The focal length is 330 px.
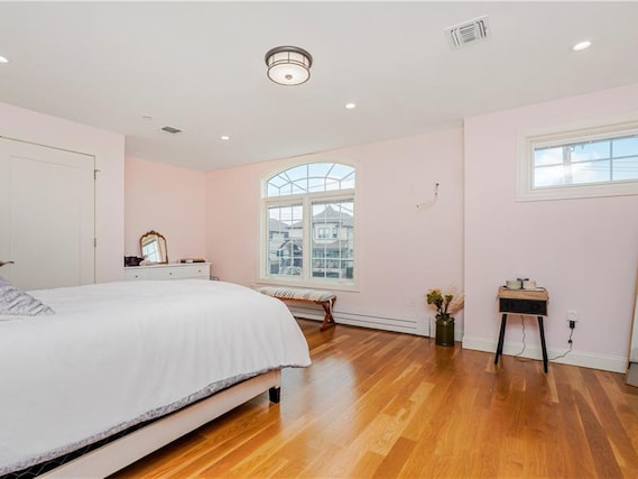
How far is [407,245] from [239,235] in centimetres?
307

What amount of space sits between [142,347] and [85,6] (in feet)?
6.55

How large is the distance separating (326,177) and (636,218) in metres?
3.50

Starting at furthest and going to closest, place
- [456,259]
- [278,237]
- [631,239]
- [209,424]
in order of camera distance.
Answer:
[278,237] → [456,259] → [631,239] → [209,424]

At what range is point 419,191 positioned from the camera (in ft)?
13.8

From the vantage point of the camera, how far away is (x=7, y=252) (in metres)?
3.24

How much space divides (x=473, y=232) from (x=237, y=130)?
3.03 m

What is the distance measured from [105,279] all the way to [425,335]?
3973 mm

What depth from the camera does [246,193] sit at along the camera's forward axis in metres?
5.80

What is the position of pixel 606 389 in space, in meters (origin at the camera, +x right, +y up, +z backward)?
(2.24, -1.17, -2.58)

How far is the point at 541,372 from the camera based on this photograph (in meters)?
2.93

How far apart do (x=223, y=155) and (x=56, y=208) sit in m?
2.32

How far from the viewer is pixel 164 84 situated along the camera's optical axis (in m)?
2.86

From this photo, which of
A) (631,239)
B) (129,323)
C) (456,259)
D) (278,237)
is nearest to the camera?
(129,323)

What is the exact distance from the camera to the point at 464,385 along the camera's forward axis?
8.66ft

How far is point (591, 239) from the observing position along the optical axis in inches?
121

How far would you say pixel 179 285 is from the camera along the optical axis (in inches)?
97.9

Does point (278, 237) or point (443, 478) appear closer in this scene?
point (443, 478)

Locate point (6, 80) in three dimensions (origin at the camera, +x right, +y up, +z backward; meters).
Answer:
(-2.67, 1.36, -2.75)

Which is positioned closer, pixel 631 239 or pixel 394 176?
pixel 631 239

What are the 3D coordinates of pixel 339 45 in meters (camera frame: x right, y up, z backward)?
(0.14, 1.36, -2.30)

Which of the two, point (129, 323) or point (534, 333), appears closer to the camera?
point (129, 323)

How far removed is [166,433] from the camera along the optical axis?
5.41ft
